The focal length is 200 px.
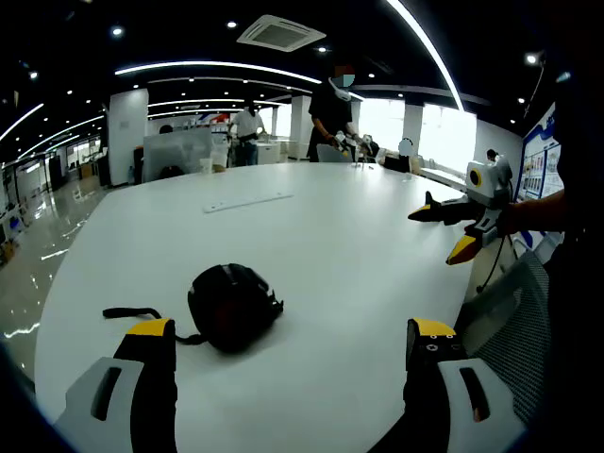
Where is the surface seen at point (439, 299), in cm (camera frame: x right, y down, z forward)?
(25.1, 12.3, 27.3)

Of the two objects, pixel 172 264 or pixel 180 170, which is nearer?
pixel 172 264

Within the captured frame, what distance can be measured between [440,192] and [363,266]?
1.289m

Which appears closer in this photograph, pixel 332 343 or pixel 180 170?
pixel 332 343

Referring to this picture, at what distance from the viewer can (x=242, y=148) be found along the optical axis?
9.595 feet

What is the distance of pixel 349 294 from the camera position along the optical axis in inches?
11.56

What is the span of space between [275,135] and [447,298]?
6.600 meters

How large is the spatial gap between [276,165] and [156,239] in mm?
1059

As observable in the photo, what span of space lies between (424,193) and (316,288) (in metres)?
1.072

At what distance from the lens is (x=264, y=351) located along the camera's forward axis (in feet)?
0.658

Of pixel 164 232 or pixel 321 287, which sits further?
pixel 164 232

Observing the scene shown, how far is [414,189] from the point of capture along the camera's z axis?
1.110m

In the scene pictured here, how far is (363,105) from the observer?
5.525m

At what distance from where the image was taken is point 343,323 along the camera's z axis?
0.244 metres

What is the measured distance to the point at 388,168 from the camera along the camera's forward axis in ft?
6.216

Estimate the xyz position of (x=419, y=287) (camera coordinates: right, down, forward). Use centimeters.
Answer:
(22.3, 10.5, 30.6)

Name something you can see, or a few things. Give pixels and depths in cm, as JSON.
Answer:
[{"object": "tape measure", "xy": [233, 305], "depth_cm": 17.4}]

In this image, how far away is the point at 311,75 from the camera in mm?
4039
